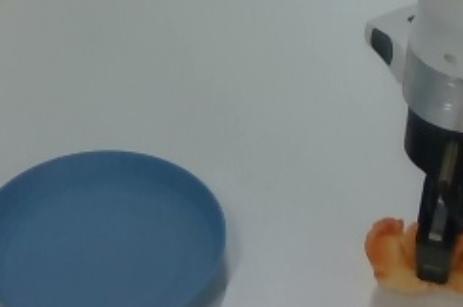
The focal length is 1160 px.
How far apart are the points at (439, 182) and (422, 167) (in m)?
0.02
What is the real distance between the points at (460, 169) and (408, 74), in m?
0.08
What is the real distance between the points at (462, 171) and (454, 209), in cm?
3.5
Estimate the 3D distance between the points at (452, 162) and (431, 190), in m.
0.04
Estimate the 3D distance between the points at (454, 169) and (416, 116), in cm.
4.6
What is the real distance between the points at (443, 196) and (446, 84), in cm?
10.8
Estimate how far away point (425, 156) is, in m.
0.83
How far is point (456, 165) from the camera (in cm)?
81.9
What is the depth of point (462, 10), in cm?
73.1
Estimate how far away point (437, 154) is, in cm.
82.0
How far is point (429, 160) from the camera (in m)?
0.83
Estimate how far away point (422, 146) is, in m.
0.83
